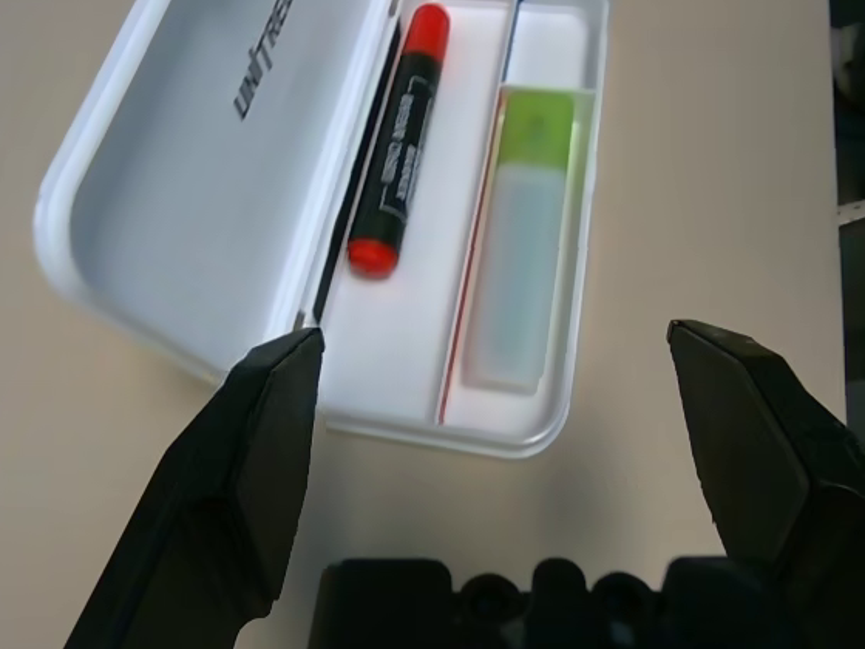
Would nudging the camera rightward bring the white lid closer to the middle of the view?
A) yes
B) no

B

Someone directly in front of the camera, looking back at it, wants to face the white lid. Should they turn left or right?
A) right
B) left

A

